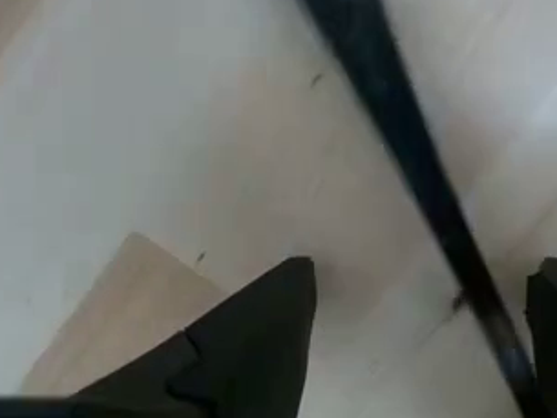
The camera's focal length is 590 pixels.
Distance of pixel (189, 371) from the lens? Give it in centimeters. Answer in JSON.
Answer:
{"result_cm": 6.7}
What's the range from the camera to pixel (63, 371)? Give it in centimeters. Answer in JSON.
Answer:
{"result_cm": 11.4}
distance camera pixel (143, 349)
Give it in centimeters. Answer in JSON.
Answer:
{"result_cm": 11.1}
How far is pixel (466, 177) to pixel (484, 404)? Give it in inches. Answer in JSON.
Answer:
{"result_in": 1.7}
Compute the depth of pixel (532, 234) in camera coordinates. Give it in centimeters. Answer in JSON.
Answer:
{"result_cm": 10.1}
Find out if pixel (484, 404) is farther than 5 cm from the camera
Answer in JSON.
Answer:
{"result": true}
